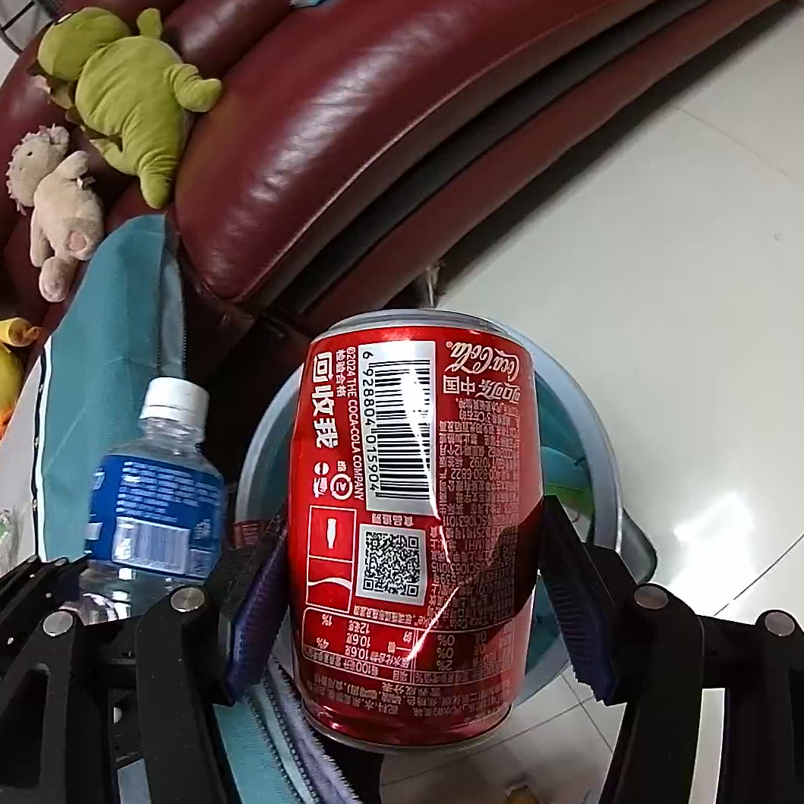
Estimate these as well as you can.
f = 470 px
1. Would you say the red cola can is wider than 8 centimetres?
Nope
